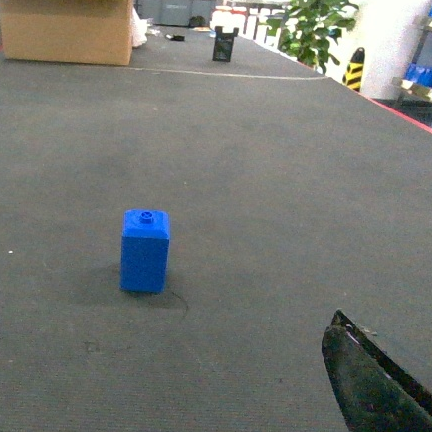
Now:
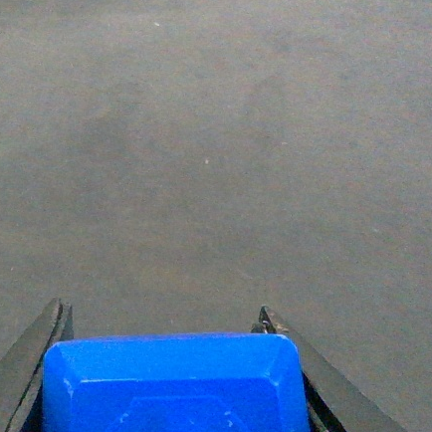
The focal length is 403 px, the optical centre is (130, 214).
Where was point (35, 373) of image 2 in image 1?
on the gripper
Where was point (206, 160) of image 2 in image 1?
[185, 183]
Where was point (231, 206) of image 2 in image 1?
[200, 206]
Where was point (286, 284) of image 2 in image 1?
[234, 246]
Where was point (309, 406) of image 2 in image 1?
on the gripper
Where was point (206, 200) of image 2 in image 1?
[183, 202]
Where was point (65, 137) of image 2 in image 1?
[83, 164]
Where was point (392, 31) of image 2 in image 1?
[331, 125]
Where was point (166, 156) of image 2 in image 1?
[156, 179]
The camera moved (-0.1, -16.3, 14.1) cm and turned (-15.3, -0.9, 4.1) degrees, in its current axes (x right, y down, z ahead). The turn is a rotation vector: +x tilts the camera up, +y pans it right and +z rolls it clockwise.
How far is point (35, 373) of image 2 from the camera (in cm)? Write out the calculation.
Match in image 1: it moves with the camera, so can't triangulate
Depth: about 7.1 cm
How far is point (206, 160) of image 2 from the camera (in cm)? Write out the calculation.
Match in image 1: (185, 183)
Lens distortion: small
With the camera's turn undone = (185, 183) rotated by (15.3, 0.9, -4.1) degrees = (188, 65)
Disparity in y = 65 - 160 = -95 px
Pixels from centre = 65 - 214 = -149 px
Depth = (focal length * move down - pixels from centre * move ahead) / disparity = (403 * (-16.3) - (-149) * 14.1) / (-95) = (-6568.9 - (-2100.9)) / (-95) = -4468 / (-95) = 47.0 cm
